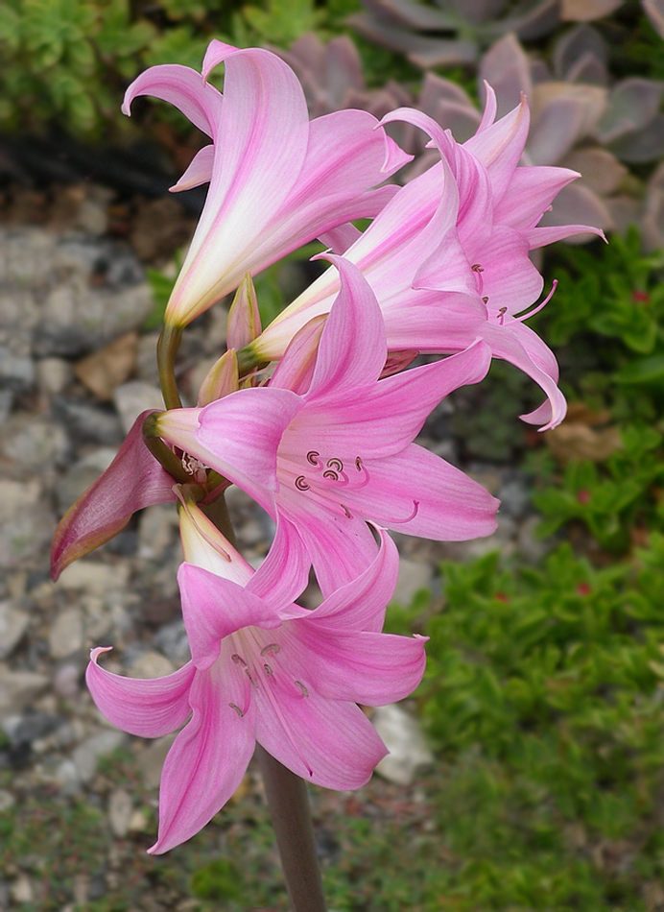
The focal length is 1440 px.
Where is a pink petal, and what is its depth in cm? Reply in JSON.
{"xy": [205, 756], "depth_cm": 41.9}
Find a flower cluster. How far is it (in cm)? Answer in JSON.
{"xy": [318, 416], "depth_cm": 42.9}
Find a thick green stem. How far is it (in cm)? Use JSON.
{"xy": [169, 365], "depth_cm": 44.3}
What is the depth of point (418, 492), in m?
0.429
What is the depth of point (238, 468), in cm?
38.9
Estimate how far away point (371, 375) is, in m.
0.410
